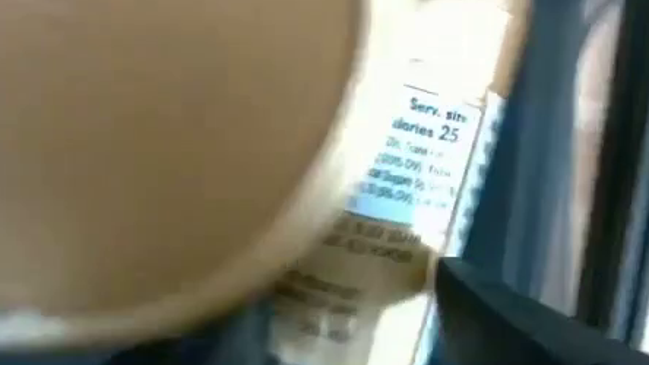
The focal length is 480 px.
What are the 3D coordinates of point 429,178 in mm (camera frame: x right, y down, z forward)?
(22, -1, 99)

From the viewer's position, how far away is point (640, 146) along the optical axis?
188mm

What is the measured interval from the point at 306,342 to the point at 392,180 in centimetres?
4.1

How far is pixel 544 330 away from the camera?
71 millimetres

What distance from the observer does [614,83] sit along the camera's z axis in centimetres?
19.2

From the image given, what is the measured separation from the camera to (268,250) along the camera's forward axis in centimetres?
8.1

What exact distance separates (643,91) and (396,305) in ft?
0.49

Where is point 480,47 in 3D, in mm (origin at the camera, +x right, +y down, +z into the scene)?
(31, -27, 97)

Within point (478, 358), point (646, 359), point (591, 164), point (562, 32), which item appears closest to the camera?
point (646, 359)

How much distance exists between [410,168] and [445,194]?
0.01m

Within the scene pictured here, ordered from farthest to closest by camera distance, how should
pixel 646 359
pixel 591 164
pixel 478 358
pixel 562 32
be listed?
1. pixel 591 164
2. pixel 562 32
3. pixel 478 358
4. pixel 646 359

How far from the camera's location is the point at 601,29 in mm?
187

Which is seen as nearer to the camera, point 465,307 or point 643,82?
point 465,307

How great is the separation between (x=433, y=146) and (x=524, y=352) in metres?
0.04

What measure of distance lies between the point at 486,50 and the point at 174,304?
77 mm

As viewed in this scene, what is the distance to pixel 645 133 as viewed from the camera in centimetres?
18.7

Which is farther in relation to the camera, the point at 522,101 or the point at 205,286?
the point at 522,101

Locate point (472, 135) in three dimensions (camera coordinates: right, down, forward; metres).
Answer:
(0.031, -0.010, 0.102)

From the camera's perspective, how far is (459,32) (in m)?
0.10

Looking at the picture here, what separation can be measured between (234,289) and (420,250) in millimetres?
42

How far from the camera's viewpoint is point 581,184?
196mm

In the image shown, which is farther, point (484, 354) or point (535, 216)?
point (535, 216)

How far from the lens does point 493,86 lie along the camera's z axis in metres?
0.10
